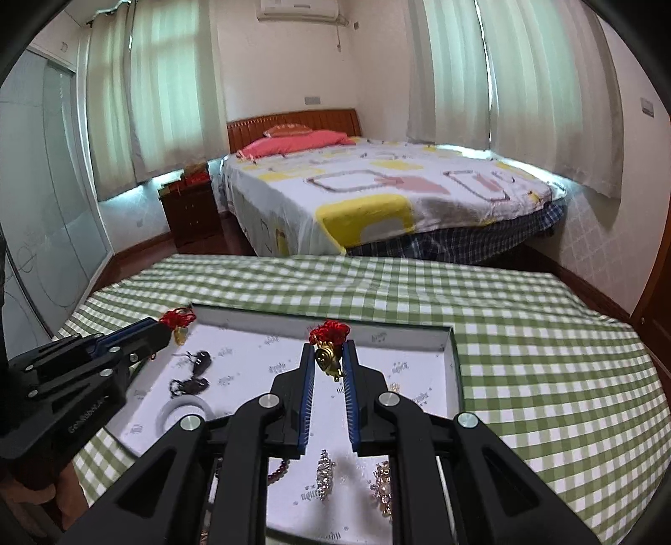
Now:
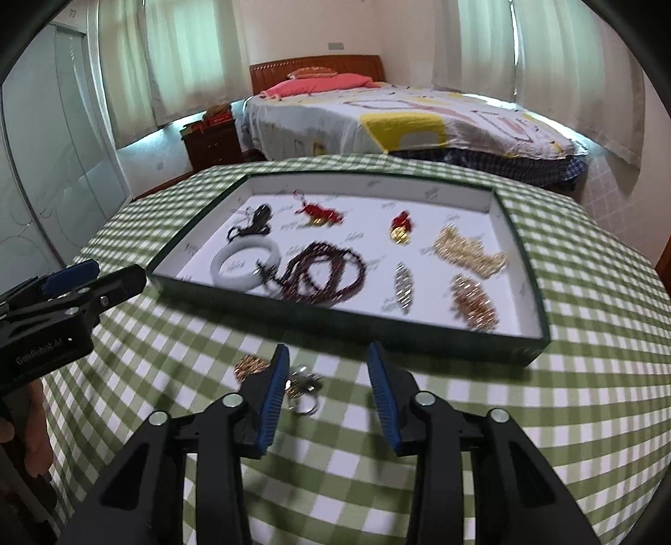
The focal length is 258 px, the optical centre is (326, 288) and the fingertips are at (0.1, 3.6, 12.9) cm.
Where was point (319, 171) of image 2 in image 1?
[257, 311]
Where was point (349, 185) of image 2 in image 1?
[289, 326]
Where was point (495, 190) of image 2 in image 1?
[452, 329]
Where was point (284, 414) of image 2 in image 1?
out of view
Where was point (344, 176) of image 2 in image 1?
[283, 317]
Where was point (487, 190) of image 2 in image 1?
[444, 330]
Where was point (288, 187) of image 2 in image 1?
[230, 321]
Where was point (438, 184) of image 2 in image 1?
[386, 328]
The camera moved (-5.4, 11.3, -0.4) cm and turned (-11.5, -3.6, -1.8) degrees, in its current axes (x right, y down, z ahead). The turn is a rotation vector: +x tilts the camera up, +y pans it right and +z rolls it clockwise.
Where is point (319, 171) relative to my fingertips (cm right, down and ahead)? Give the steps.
Match in image 1: (257, 311)
Lens distortion: too large to triangulate
Estimated depth ≈ 30.4 cm
Right of the camera ≈ -0.9 cm
Down from the camera ≈ -14.8 cm
From the fingertips = (right, down, depth) − fingertips = (-0.9, -14.8, 30.4) − (0.1, 3.6, 12.9) = (-1.0, -18.4, 17.5) cm
Between the fingers? no
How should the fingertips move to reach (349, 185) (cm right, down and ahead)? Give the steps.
Match in image 1: (289, 326)
Lens distortion: too large to triangulate
Estimated depth ≈ 30.2 cm
Right of the camera ≈ 2.9 cm
Down from the camera ≈ -12.9 cm
From the fingertips = (right, down, depth) − fingertips = (2.9, -12.9, 30.2) − (0.1, 3.6, 12.9) = (2.8, -16.5, 17.3) cm
Between the fingers? no
